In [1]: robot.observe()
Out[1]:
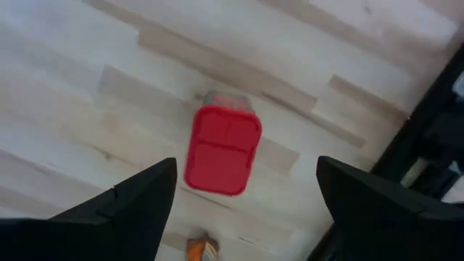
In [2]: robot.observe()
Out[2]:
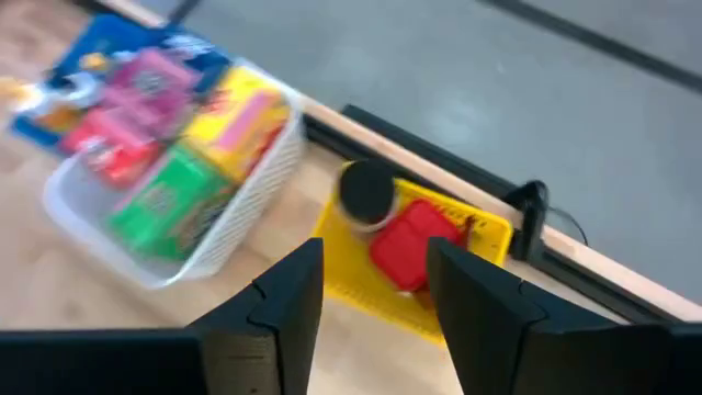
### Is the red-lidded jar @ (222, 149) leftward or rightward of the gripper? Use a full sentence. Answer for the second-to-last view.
To grasp the red-lidded jar @ (222, 149), the jaws have to slide left.

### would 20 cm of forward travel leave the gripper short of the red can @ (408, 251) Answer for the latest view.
no

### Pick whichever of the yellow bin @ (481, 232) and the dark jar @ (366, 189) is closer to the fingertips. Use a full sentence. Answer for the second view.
The fingertips lie closer to one of the yellow bin @ (481, 232) and the dark jar @ (366, 189): the dark jar.

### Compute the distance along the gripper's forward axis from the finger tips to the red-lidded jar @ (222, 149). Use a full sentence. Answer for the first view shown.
The remaining forward travel before the fingers are even with the red-lidded jar @ (222, 149) is 5.6 cm.

